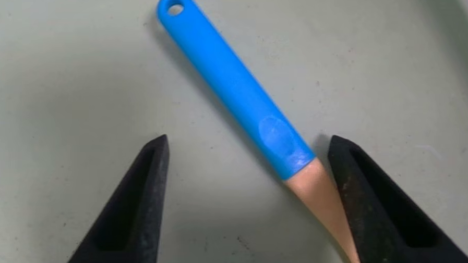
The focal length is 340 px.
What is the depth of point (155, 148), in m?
0.12
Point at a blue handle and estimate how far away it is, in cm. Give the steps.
Location: (286, 150)
Endpoints: (217, 94), (248, 70)
Apparent span = √((248 − 217)² + (94 − 70)²) = 39 px
Actual span ≈ 1.4 cm
Depth = focal length × actual span / apparent span = 340 × 1.4 / 39 = 12.2 cm
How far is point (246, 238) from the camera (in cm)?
12.8
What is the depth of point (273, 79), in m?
0.13
